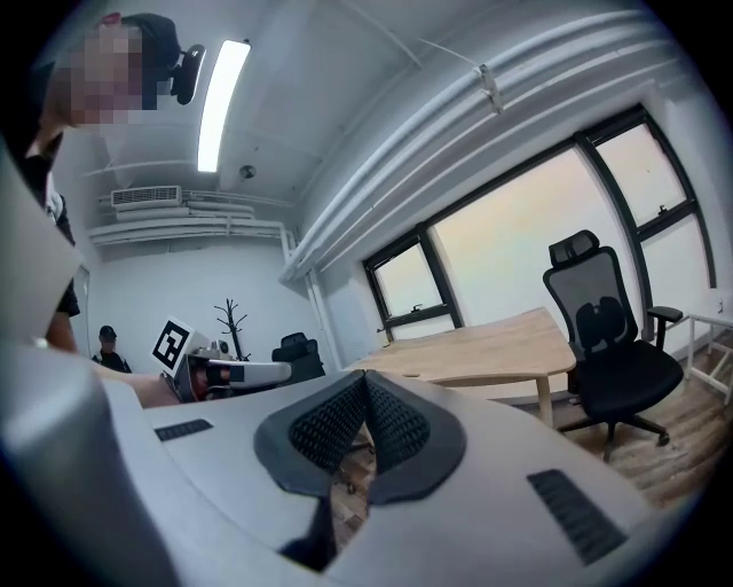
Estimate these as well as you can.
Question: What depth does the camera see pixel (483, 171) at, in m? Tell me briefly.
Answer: Pixel (483, 171) appears at a camera distance of 0.96 m.

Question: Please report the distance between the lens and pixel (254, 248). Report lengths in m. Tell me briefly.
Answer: Pixel (254, 248) lies at roughly 2.19 m from the camera.

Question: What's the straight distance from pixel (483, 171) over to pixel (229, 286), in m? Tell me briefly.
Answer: The distance separating pixel (483, 171) and pixel (229, 286) is roughly 2.79 m.

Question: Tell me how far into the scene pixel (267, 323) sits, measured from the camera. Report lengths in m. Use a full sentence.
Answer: The distance from the camera to pixel (267, 323) comes out to 2.01 m.

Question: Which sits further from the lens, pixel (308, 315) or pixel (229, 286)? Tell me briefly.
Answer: For pixel (229, 286) versus pixel (308, 315), the deeper object is pixel (308, 315).

